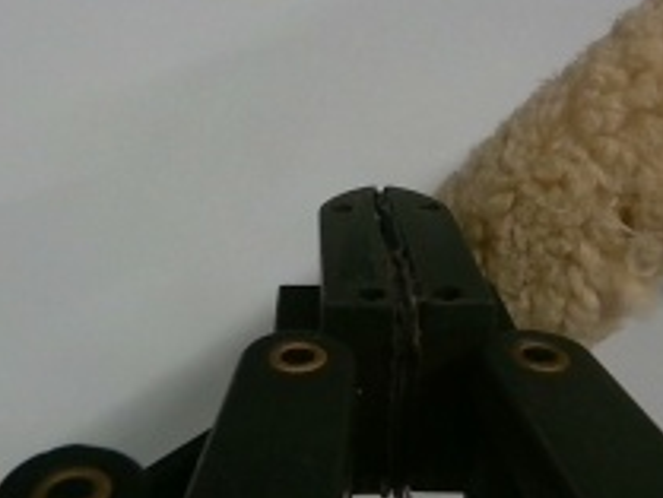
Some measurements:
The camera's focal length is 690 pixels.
So how far away from us is point (x=306, y=344) in this picture? In centimeters, please. No need to be exact.
Answer: 8 cm.
How far does the camera sit from point (x=623, y=429)? In centimeters, please. No need to be exact.
Answer: 6 cm.
Tell me the distance from the viewpoint to point (x=375, y=385). In centimeters, please. No need to be exact.
Answer: 8 cm.
Has point (x=7, y=398) got more than 26 cm of space between it and the camera? Return a boolean.
Answer: False
Is the distance from the camera to point (x=128, y=283) greater than the distance to point (x=423, y=23)? Return a boolean.
Answer: False
